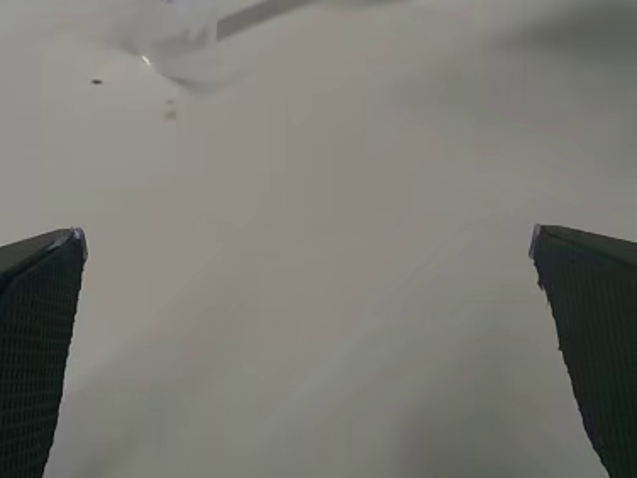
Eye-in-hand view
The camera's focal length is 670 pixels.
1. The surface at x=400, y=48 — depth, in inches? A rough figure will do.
10 in
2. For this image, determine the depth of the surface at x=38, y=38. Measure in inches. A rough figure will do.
10 in
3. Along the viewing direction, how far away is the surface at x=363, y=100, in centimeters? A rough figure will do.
23 cm
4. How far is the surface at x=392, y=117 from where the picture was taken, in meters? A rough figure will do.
0.22 m
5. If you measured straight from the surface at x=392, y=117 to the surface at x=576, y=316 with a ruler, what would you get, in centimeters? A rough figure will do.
13 cm
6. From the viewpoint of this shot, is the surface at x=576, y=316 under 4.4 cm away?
no
